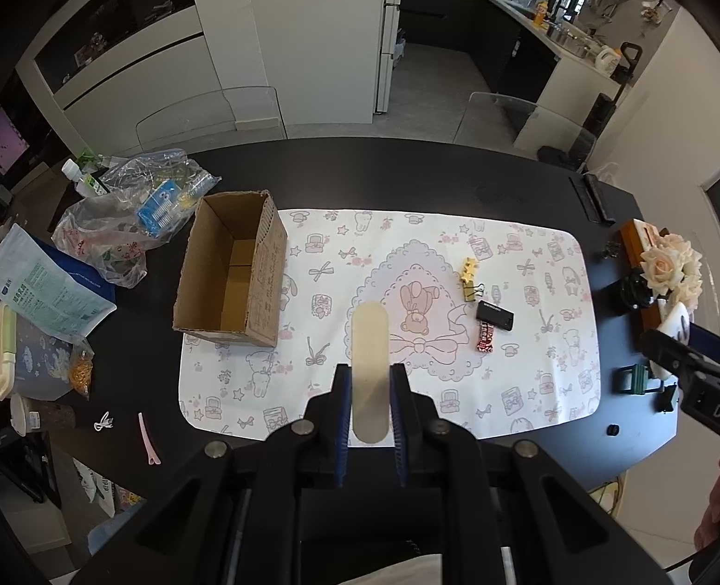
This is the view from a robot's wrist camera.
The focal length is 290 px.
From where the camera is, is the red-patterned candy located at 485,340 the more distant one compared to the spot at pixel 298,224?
No.
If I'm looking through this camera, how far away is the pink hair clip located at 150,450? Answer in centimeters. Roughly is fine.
Close to 35 centimeters.
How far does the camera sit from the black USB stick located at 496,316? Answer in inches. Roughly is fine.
Estimated at 17 inches.
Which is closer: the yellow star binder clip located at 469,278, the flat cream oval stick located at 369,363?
Looks like the flat cream oval stick.
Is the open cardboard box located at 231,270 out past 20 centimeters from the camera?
Yes.
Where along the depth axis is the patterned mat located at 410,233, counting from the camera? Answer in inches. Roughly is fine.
Maybe 19 inches.
